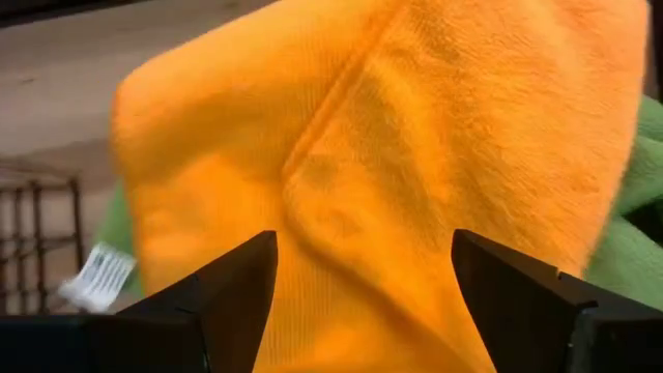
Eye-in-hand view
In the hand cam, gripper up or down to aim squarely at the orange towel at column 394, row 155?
up
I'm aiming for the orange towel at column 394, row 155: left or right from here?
right
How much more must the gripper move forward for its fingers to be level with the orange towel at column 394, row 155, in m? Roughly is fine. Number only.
0.03
